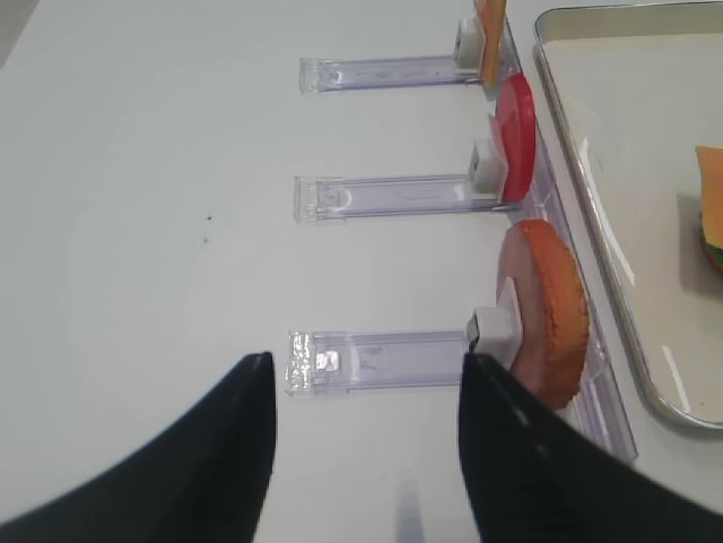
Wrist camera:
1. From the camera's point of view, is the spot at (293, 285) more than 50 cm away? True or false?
false
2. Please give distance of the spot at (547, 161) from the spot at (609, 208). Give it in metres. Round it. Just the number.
0.05
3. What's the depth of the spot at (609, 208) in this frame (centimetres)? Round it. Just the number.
39
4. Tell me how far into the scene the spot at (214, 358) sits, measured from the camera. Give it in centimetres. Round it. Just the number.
33
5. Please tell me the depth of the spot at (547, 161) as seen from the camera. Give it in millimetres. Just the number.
407
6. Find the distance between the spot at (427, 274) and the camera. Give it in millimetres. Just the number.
362
